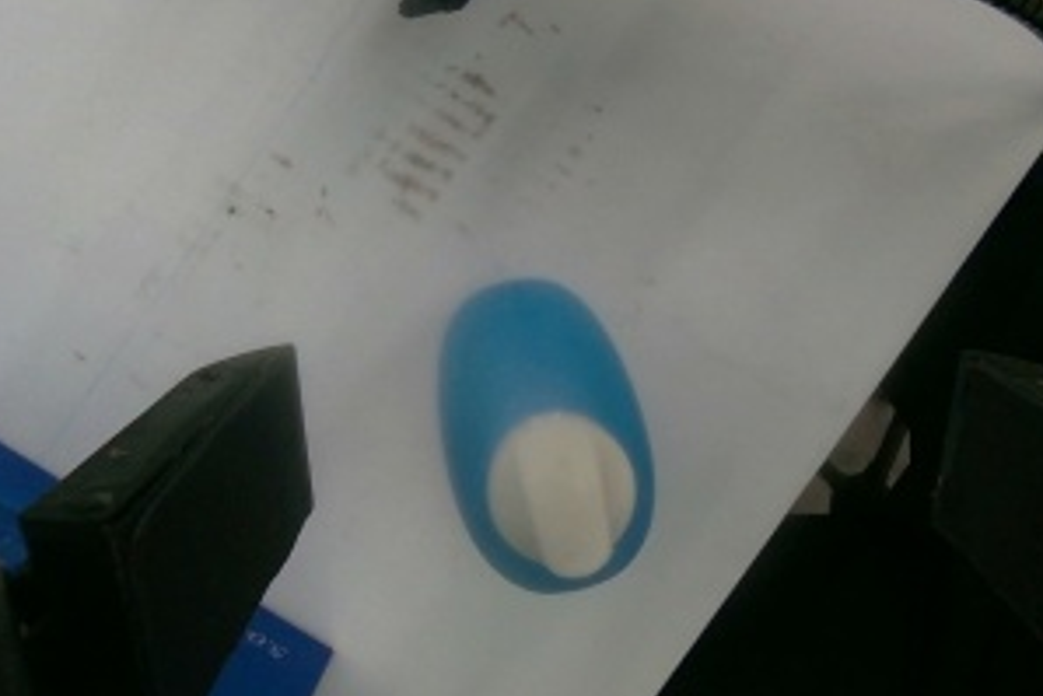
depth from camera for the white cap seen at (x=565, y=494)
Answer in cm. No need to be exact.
16 centimeters
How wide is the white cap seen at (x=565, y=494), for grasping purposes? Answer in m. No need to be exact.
0.03 meters
